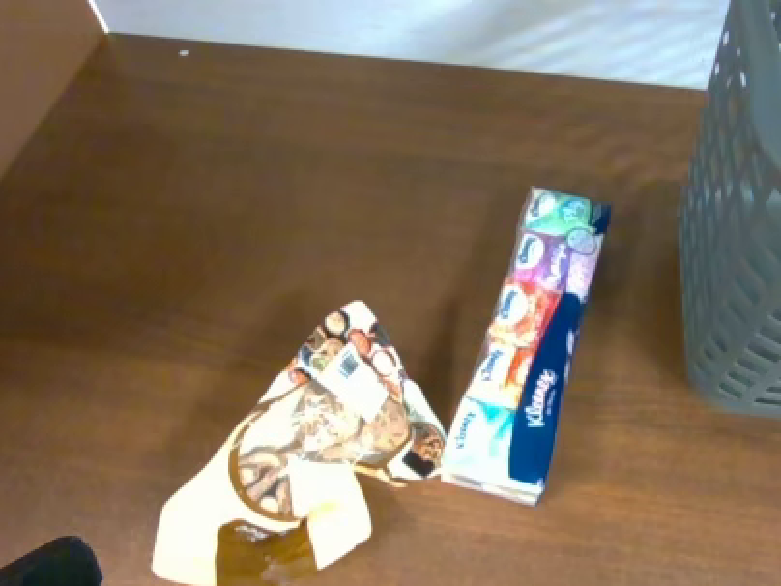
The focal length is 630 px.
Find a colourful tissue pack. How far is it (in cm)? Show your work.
Location: (503, 428)
Edge pixels: (487, 333), (571, 355)
Size in pixels = √((571 − 487)² + (355 − 333)²) = 87 px
Actual size ≈ 6.5 cm
Distance = focal length × actual size / size in pixels = 630 × 6.5 / 87 = 47.1 cm
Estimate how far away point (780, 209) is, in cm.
30.1
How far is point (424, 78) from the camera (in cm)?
70.3
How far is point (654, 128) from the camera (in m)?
0.666
